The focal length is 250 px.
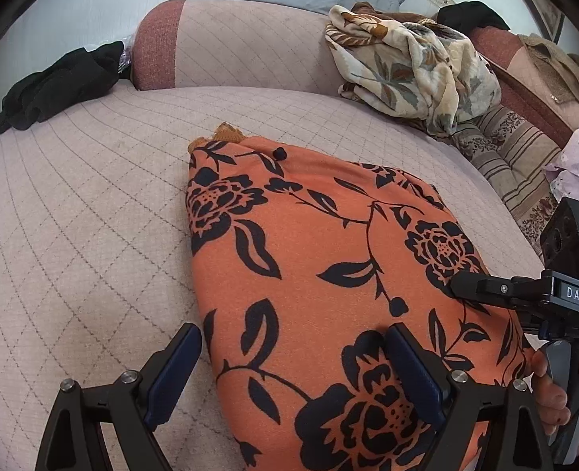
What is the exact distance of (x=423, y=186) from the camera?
0.671 ft

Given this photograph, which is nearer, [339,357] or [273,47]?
[339,357]

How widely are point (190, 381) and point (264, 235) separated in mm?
91

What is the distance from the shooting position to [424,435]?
6.7cm

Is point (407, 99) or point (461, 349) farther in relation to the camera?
point (407, 99)

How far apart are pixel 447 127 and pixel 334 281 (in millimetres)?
481

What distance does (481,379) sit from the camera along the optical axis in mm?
85

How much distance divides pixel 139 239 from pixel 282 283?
0.406 ft

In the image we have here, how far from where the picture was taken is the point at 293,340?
9.0 centimetres

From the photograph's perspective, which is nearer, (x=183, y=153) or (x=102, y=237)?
(x=102, y=237)

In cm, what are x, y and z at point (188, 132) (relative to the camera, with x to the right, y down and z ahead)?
(-12.3, -12.8, 26.3)

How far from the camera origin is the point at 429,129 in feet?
1.502

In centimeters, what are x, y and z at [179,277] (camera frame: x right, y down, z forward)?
(-7.3, 2.7, 14.9)

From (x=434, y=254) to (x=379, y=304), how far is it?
0.237ft

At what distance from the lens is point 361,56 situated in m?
0.423

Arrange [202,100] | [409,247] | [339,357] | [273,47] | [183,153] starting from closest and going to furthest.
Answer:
[339,357] < [409,247] < [183,153] < [202,100] < [273,47]

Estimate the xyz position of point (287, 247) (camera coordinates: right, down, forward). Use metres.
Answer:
(-0.001, 0.006, 0.115)

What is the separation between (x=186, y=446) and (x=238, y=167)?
0.180 metres

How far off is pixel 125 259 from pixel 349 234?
0.150 m

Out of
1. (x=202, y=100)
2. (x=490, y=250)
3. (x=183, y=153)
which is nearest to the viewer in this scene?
(x=183, y=153)

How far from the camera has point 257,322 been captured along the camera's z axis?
9.3 cm

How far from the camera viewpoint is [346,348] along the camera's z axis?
0.089 meters

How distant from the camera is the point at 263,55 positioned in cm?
41.1
